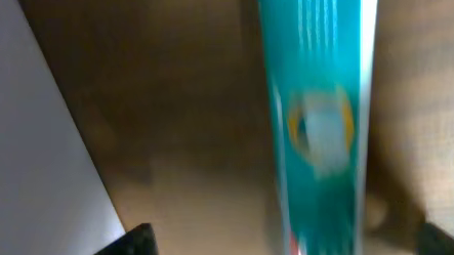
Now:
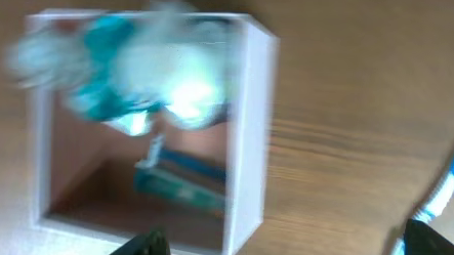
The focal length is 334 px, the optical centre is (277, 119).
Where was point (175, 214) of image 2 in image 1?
out of view
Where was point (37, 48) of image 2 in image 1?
out of view
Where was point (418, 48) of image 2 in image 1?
out of view
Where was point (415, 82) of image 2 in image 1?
out of view
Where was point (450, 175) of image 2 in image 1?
out of view
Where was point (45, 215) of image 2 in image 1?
out of view
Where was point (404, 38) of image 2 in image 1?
out of view
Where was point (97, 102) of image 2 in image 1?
out of view
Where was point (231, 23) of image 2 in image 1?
out of view
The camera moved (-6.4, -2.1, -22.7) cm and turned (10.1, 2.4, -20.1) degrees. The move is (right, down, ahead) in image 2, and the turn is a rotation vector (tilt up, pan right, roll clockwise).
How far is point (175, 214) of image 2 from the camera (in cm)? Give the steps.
Same point in image 1: out of view, so can't triangulate
Depth ≈ 35.3 cm
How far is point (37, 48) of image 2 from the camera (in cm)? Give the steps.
Same point in image 1: out of view, so can't triangulate
Depth ≈ 20.8 cm
